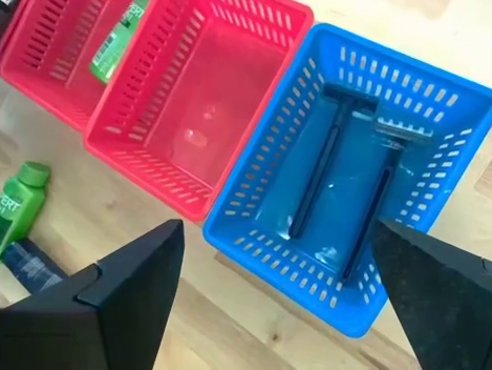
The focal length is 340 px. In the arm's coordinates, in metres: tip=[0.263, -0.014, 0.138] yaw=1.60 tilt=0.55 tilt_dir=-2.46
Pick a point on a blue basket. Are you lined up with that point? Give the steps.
Blue basket: at (465, 128)
Going straight down, the gripper lands at: (338, 219)
Gap right in the image ≈ 0.077 m
Gap up in the image ≈ 0.057 m
Image right, in the arm's axes = (cos(yaw), sin(yaw)) = (cos(1.60), sin(1.60)) = (-0.029, 1.000)
Image up, in the arm's axes = (-sin(yaw), cos(yaw)) = (-1.000, -0.029)
Move = gap right × image right + gap up × image up = 0.077 × (-0.029, 1.000) + 0.057 × (-1.000, -0.029) = (-0.059, 0.075) m
Goal = tip + move = (0.263, -0.014) + (-0.059, 0.075) = (0.204, 0.061) m
Length of the move = √((-0.059)² + 0.075²) = 0.095 m
Lined up (within 0.02 m)? 0.095 ≥ 0.02, so no
